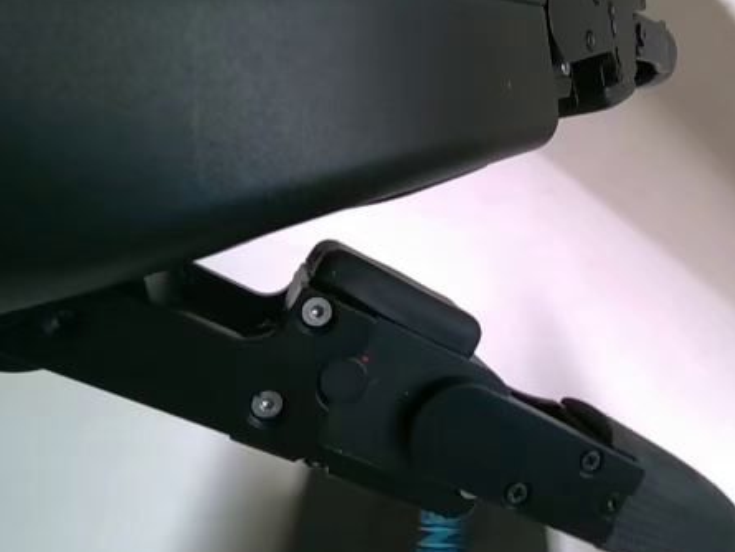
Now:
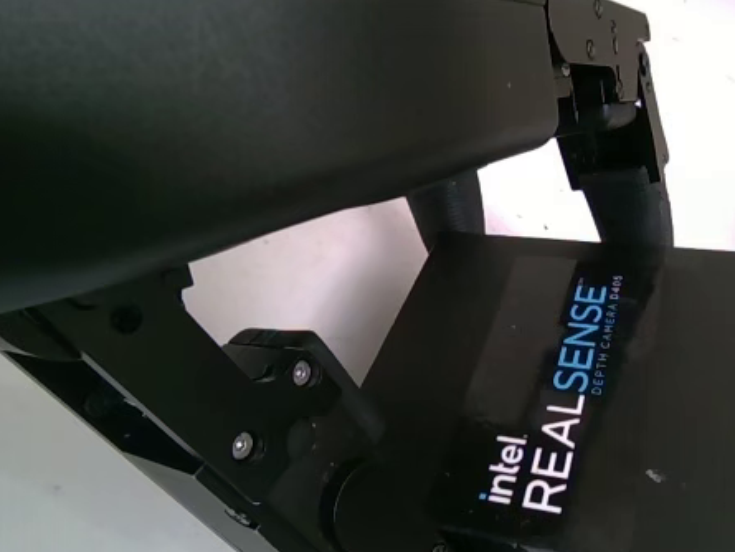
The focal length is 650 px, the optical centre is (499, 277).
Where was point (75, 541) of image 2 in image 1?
out of view
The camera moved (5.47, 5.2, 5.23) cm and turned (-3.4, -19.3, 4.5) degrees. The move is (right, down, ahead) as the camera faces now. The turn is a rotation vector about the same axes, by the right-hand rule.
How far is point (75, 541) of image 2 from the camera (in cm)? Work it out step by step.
Match in image 1: out of view, so can't triangulate
Estimated depth ~ 15.8 cm
